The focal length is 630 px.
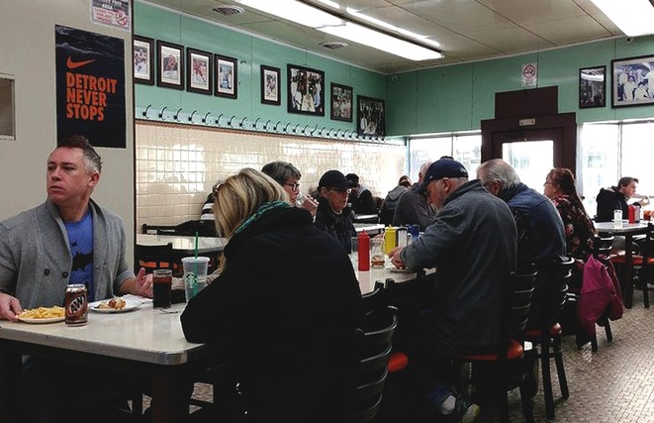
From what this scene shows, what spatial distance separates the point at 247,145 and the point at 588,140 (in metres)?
5.19

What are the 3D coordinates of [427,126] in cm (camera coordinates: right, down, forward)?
(173, -146, 1082)

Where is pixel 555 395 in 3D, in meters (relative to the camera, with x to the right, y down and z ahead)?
(1.52, 1.22, 4.19)

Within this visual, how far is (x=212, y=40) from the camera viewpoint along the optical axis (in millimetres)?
7990

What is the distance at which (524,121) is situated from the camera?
32.2ft

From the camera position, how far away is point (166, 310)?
2502 millimetres

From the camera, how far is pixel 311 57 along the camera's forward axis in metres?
9.54

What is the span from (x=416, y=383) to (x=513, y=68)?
7610 millimetres

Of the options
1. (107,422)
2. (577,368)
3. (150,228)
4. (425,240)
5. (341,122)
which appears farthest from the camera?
(341,122)

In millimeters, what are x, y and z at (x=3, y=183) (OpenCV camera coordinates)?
(-1617, -139, 3221)

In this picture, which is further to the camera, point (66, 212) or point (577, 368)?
point (577, 368)

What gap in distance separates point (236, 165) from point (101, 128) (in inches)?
183

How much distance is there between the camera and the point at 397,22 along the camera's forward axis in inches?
316

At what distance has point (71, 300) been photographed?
223 cm

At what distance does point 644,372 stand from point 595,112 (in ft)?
17.9

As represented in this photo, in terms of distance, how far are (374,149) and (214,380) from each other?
27.5 feet

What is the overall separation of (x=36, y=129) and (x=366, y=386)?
2294mm

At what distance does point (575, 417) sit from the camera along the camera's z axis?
3813 millimetres

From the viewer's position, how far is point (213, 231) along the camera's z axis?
6555mm

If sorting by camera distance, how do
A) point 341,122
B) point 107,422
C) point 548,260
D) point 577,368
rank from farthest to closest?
point 341,122, point 577,368, point 548,260, point 107,422

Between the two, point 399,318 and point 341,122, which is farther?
point 341,122

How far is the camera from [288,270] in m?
1.98
